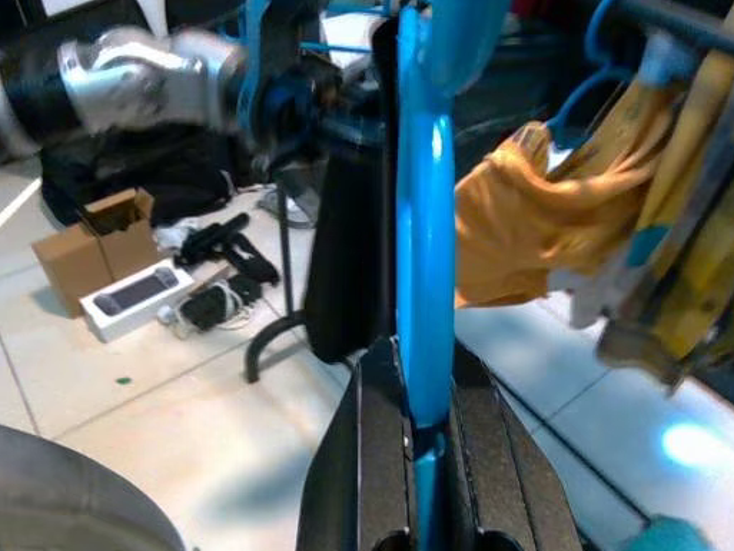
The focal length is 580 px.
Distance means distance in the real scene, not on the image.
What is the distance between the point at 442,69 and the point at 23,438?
22.28 inches

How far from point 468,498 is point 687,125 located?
1.616ft

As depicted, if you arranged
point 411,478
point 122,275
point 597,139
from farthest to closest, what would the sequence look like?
point 122,275 → point 597,139 → point 411,478

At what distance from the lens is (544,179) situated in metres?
0.455

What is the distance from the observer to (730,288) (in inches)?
19.04

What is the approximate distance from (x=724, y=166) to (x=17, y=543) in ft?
2.168

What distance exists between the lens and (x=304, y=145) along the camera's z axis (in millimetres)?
375

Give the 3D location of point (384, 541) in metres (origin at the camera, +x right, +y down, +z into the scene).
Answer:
(0.002, 0.029, 0.063)

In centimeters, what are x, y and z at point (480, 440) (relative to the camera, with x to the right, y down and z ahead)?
(1.5, 2.1, 7.5)

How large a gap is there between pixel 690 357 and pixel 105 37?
21.52 inches

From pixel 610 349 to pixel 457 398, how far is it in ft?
1.833

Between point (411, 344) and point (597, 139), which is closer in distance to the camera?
point (411, 344)

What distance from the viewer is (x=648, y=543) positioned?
84.5 centimetres

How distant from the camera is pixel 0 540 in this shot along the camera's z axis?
48.1 centimetres

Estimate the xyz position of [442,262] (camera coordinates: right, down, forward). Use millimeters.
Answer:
(10, -2, 76)

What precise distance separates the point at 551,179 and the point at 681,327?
0.621 feet

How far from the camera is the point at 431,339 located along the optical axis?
76 millimetres

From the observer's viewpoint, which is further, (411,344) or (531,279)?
(531,279)

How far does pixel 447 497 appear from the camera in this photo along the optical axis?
75 millimetres

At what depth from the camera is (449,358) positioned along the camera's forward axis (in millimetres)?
78

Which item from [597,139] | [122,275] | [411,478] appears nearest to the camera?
[411,478]

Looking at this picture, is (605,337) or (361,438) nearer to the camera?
(361,438)

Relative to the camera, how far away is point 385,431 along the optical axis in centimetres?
7.6
